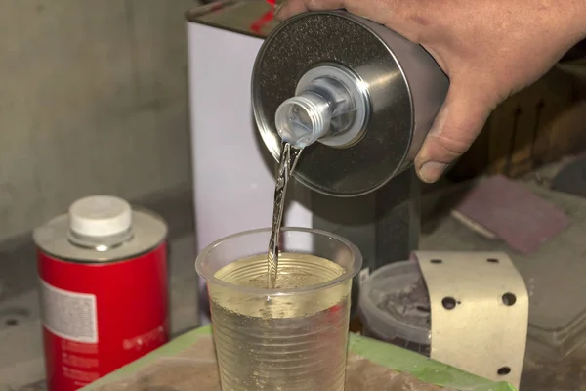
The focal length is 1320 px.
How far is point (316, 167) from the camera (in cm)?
75.5
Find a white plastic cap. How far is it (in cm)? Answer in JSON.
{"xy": [100, 216], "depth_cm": 82.8}
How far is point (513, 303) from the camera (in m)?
0.794
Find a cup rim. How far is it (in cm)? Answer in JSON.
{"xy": [281, 291], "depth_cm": 64.8}
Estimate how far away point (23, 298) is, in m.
1.018
